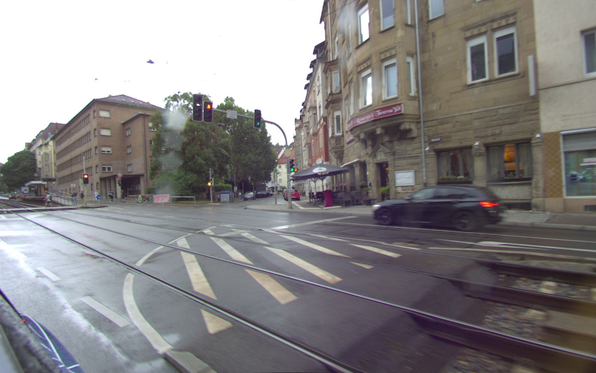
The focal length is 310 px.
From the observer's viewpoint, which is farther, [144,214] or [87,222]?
[144,214]

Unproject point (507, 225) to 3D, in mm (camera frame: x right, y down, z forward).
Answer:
(6075, 1093, 8767)

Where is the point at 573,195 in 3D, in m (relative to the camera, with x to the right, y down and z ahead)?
(10.70, 0.38, 11.82)

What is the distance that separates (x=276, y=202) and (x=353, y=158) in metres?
9.86

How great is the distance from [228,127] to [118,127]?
71.3ft

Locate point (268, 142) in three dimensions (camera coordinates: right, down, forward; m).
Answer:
(-5.75, -9.88, 72.64)

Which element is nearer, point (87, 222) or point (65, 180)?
point (87, 222)

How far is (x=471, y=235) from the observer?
350 inches

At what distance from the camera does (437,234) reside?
8.99m

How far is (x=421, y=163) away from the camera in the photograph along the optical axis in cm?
1558

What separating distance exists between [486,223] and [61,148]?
318 ft

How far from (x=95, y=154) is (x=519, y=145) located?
214ft

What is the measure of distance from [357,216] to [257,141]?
190 ft

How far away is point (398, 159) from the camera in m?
16.5

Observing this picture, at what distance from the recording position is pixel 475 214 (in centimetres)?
923

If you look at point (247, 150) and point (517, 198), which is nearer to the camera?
point (517, 198)

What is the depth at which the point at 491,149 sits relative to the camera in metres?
14.0

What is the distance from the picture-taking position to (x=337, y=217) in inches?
601

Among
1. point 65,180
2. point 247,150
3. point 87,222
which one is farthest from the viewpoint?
point 65,180

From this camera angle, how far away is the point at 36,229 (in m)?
13.6

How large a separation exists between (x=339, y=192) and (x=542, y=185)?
45.5 feet

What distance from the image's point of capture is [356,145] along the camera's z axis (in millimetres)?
21601

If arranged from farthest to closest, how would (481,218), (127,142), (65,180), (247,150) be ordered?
(65,180), (247,150), (127,142), (481,218)
